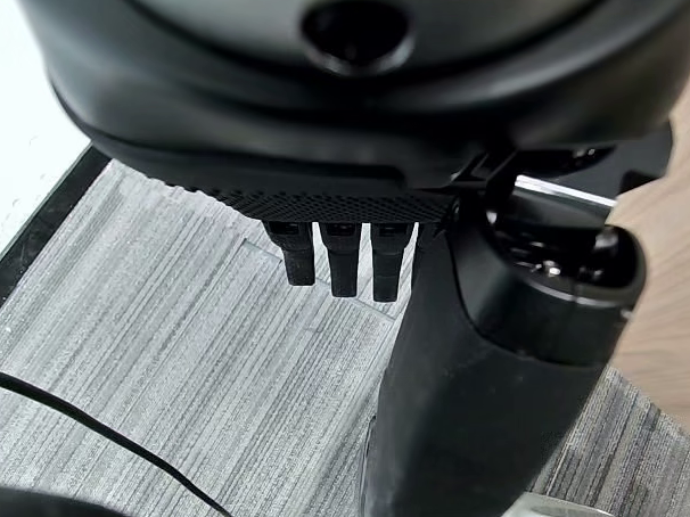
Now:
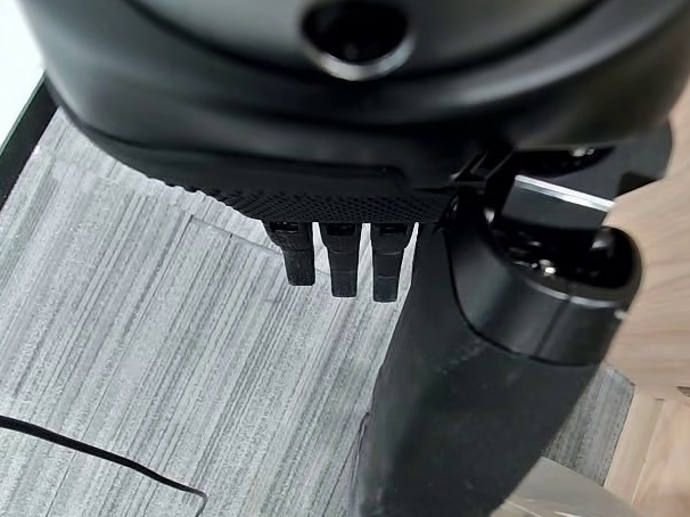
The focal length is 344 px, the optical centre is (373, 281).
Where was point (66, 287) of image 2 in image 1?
[113, 298]
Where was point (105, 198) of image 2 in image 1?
[165, 216]
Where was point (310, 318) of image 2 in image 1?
[351, 352]
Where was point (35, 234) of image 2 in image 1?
[94, 243]
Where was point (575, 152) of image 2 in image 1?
on the gripper
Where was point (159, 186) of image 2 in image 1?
[218, 208]
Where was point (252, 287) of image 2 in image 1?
[294, 314]
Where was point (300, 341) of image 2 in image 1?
[337, 376]
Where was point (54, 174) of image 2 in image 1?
[120, 190]
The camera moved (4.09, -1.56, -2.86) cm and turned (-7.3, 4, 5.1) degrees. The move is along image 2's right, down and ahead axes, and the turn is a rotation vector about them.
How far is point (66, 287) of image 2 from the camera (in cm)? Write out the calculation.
Same point in image 1: (113, 298)
Lens distortion: small
Corrected for the turn = (113, 298) rotated by (7.3, -4, -5.1) degrees = (75, 279)
Shift in x = 75 - 66 = 9 px, too small to triangulate
Estimated depth ~ 62.4 cm
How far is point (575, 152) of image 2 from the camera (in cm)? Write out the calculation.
Same point in image 1: it moves with the camera, so can't triangulate
Estimated depth ~ 6.0 cm
